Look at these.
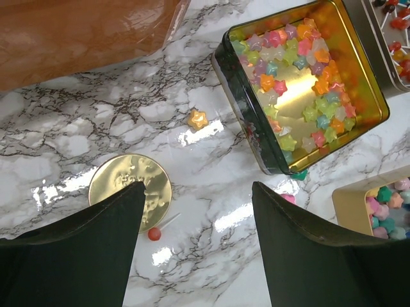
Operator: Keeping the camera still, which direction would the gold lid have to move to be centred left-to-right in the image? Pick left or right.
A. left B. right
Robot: B. right
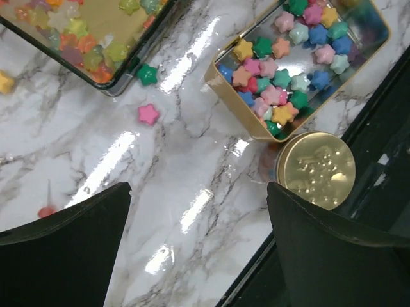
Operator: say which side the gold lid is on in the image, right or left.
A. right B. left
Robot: A. right
